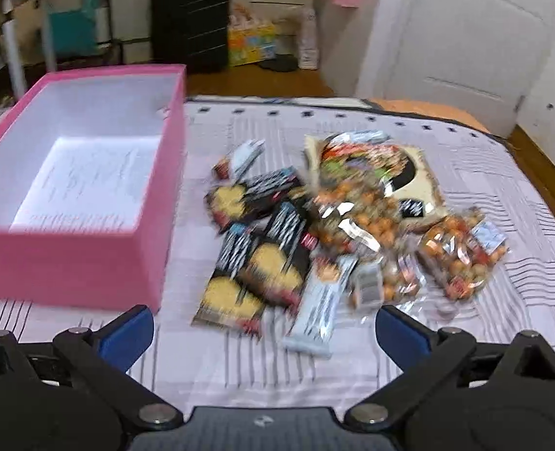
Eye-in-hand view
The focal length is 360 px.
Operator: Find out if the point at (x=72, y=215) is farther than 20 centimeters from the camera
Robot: Yes.
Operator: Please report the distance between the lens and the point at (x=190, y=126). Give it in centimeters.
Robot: 51.1 centimeters.
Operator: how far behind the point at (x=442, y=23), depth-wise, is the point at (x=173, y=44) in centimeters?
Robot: 23.3 centimeters.
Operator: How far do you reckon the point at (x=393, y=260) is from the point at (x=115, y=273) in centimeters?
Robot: 25.2 centimeters.
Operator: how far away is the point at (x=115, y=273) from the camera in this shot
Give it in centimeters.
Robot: 25.1 centimeters.
